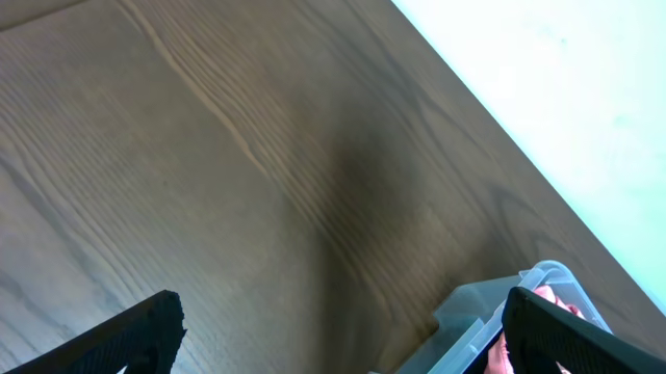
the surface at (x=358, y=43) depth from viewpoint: 0.510 metres
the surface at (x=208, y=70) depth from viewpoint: 0.418 metres
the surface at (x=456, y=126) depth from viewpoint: 0.528 metres
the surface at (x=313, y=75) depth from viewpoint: 0.467 metres
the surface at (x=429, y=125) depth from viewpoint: 0.510 metres
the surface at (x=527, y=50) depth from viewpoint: 0.463 metres
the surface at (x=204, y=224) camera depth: 0.366 metres
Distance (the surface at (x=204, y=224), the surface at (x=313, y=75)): 0.248 metres
